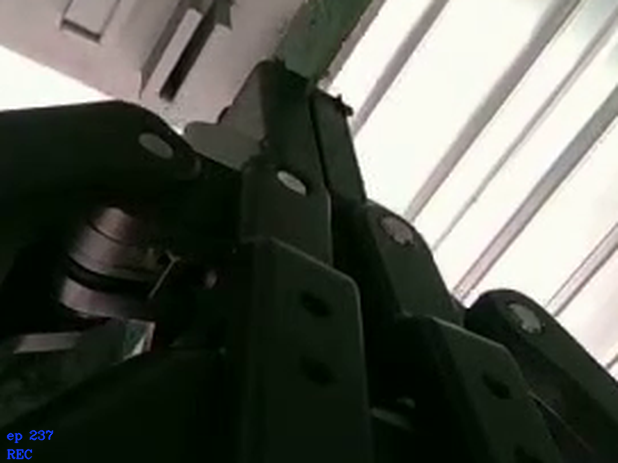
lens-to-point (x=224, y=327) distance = 9.5 cm
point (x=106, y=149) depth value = 11.2 cm
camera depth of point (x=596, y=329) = 39.1 cm
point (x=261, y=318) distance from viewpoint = 8.9 cm
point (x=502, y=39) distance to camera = 31.4 cm
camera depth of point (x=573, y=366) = 12.2 cm
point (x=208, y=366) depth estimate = 9.0 cm
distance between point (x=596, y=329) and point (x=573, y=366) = 28.3 cm
